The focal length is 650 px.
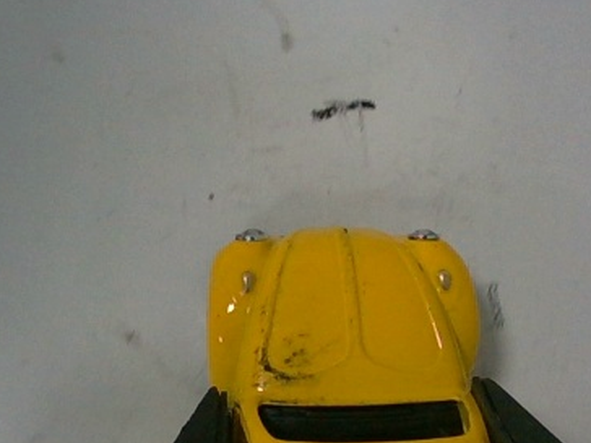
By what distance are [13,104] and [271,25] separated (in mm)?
62

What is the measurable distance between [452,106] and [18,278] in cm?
10.2

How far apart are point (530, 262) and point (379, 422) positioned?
0.069 metres

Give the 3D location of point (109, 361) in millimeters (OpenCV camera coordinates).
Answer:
(-36, 27, 124)

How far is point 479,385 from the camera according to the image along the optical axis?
91 mm

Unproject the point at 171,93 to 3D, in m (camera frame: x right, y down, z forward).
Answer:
(-0.028, -0.029, 0.147)

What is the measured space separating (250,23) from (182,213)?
0.051 m

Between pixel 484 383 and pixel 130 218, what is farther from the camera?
pixel 130 218

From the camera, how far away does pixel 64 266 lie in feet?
0.427

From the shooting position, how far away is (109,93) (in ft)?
0.477

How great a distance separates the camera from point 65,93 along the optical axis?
5.69 inches

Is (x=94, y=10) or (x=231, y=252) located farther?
(x=94, y=10)

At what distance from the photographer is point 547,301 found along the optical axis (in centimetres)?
13.8

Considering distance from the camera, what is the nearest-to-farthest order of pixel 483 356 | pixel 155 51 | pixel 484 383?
pixel 484 383
pixel 483 356
pixel 155 51

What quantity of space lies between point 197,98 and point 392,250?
2.54 inches

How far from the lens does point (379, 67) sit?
0.507 feet

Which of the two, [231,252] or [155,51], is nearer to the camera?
[231,252]

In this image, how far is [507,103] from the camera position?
15.4cm

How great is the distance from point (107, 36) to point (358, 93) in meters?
0.060

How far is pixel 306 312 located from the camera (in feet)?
0.321

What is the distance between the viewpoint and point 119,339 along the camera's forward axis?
12.6 centimetres

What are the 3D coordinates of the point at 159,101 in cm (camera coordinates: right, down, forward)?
(-3.1, -2.7, 14.6)

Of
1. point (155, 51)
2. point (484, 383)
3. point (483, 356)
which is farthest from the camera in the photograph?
point (155, 51)
